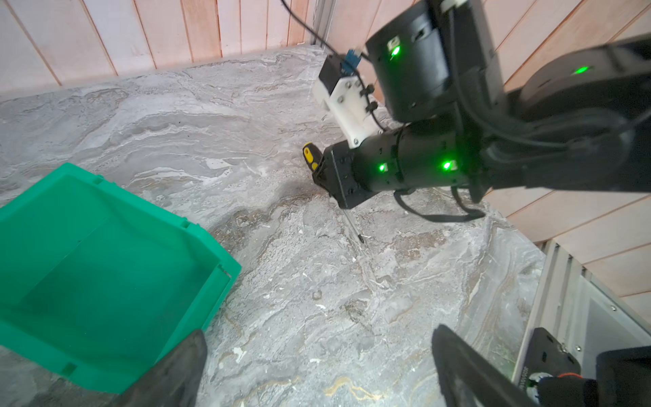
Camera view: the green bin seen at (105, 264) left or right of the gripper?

Left, as far as I can tell.

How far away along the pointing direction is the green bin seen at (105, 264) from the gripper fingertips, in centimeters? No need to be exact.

Looks like 14 centimeters.

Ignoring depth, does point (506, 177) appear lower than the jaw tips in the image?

No.

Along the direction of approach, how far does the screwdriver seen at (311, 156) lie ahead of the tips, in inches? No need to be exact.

Estimated 10 inches.

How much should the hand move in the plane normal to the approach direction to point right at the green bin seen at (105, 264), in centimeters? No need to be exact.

Move 23 centimeters left and 7 centimeters down.

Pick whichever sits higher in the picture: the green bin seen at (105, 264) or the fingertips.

In the picture, the green bin seen at (105, 264) appears higher than the fingertips.

